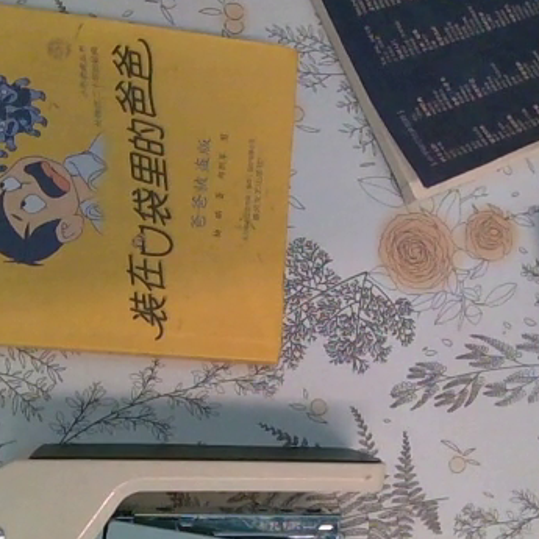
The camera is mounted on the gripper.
If something struck the yellow book at pixel (32, 174) on its right as seen in the photo, would the yellow book at pixel (32, 174) move toward the middle or the edge of the frame?

the edge

Looking through the camera, which side of the dark book at pixel (500, 49) does the yellow book at pixel (32, 174) not sit on, left or right?

right

If the photo were read like a map with north at the top, which of the yellow book at pixel (32, 174) or the dark book at pixel (500, 49) would be further south?

the yellow book

If the image were flipped top to bottom before planning, on which side, left or right, would the dark book at pixel (500, 49) appear?

right

